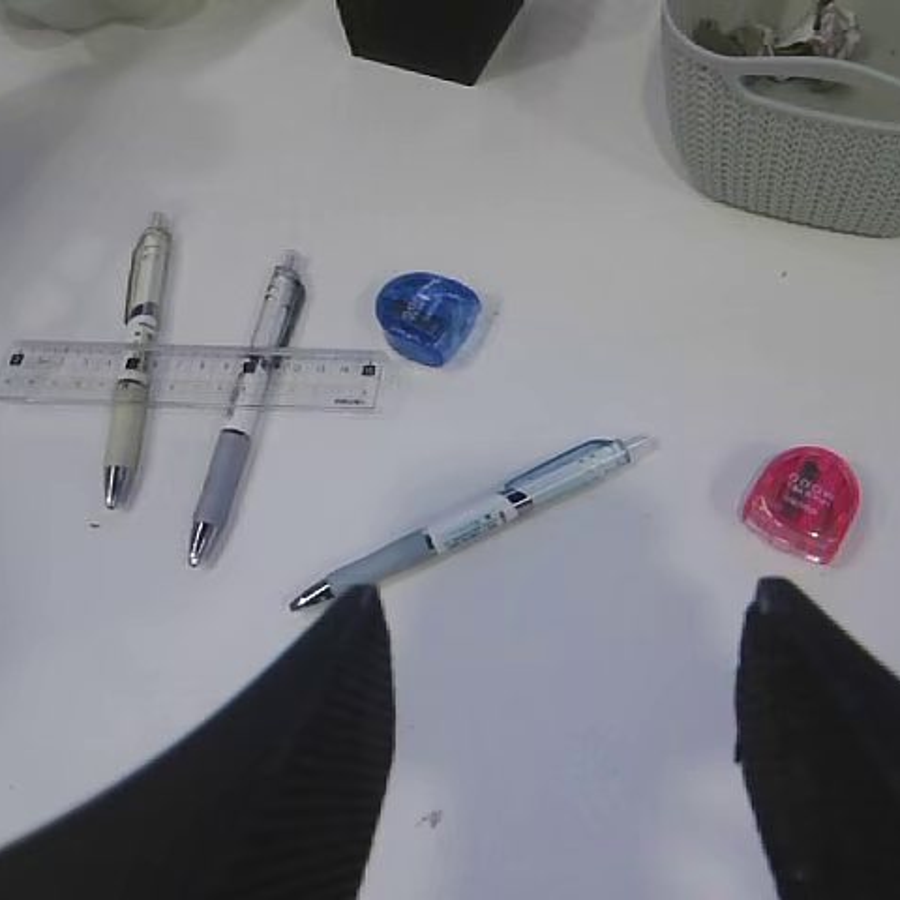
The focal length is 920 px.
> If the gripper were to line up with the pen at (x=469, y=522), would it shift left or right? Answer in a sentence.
To center on the pen at (x=469, y=522), the arm must translate left.
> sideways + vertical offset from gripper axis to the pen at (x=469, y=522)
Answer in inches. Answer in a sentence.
The in-plane displacement from the gripper axis to the pen at (x=469, y=522) amounts to 1.2 in to the left and 4.2 in down.
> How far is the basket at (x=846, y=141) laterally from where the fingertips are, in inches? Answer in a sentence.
The lateral offset of the basket at (x=846, y=141) from the gripper fingertips is 4.5 in to the right.
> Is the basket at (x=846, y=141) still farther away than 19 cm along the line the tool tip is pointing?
Yep
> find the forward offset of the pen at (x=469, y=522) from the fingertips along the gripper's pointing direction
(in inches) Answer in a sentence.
The forward offset of the pen at (x=469, y=522) from the gripper's fingertips along the gripper's pointing direction is 7.9 in.
